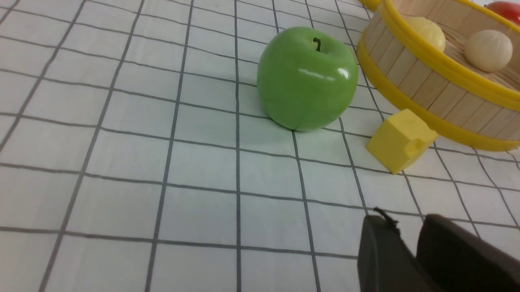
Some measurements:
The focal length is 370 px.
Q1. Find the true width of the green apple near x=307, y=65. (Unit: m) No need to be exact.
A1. 0.08m.

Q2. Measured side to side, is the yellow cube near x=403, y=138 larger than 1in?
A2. Yes.

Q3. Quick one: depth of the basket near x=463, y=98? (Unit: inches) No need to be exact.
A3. 13in.

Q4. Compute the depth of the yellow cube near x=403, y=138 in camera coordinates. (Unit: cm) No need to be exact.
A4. 29cm.

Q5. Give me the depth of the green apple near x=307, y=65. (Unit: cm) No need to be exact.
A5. 26cm.

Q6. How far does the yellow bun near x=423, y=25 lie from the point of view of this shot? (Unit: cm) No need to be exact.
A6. 37cm.

